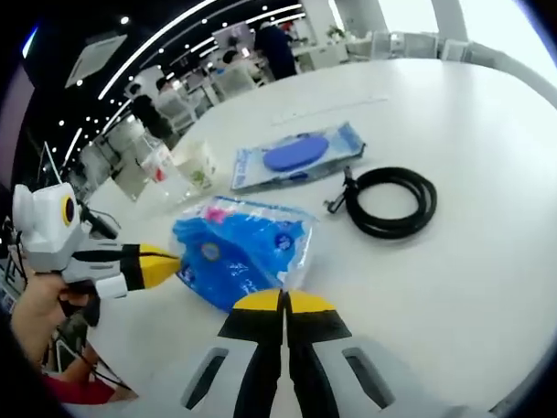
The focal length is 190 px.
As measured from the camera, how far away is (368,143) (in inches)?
10.59

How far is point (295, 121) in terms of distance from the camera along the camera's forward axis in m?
0.406

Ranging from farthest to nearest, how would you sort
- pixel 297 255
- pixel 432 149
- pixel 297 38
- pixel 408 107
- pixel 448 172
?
pixel 297 38 → pixel 408 107 → pixel 432 149 → pixel 448 172 → pixel 297 255

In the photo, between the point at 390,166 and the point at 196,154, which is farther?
the point at 196,154

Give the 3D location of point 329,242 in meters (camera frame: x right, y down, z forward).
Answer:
(0.051, 0.034, 0.189)

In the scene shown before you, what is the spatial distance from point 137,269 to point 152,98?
3458 millimetres

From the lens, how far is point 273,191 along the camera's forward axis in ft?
0.892

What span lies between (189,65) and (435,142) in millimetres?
3600

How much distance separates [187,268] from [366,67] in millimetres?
934

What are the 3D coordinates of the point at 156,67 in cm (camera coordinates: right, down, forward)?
(-325.9, -370.9, 331.6)

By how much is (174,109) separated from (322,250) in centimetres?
284.4

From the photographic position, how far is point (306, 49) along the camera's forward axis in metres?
2.172

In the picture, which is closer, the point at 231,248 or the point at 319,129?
the point at 231,248

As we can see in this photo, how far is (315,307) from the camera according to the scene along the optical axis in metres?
0.085

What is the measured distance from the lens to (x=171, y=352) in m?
0.155

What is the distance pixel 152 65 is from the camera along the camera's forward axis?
3227 mm

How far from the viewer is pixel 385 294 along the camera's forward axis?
13.4 cm
